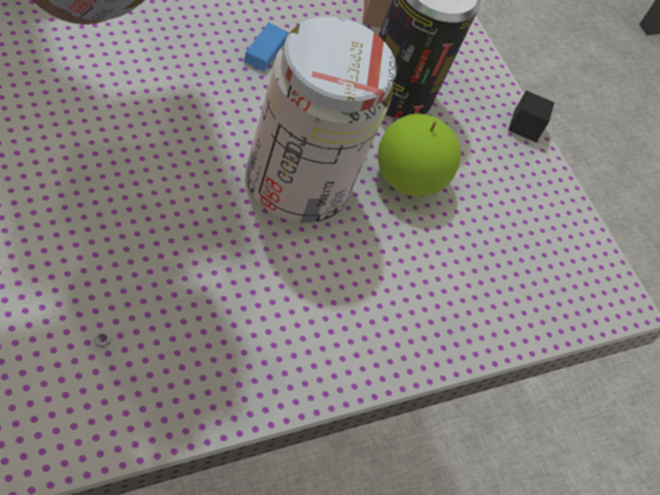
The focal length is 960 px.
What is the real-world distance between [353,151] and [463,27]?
153mm

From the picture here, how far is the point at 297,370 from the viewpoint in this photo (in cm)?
66.2

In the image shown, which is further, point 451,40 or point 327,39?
point 451,40

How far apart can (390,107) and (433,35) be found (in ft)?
0.286

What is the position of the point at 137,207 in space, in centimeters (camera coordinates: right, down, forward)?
(-14.2, -2.9, 70.6)

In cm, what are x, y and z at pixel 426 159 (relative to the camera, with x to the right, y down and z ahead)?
(7.4, -6.7, 73.1)

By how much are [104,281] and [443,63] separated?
0.320 meters

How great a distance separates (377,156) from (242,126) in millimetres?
113

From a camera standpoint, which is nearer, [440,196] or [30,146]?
[30,146]

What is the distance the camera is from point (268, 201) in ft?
2.357

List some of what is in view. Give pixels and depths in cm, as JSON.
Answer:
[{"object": "jar", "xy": [319, 118], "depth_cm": 63.3}, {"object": "block", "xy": [531, 116], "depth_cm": 82.4}]

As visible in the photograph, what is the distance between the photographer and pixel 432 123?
2.442ft

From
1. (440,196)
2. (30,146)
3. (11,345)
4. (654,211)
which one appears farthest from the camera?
(654,211)

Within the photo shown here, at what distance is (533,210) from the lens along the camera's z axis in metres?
0.801

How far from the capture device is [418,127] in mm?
738

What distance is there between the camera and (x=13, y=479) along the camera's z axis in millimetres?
574

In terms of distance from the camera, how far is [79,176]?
709 mm

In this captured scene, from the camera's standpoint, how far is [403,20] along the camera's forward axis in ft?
2.431
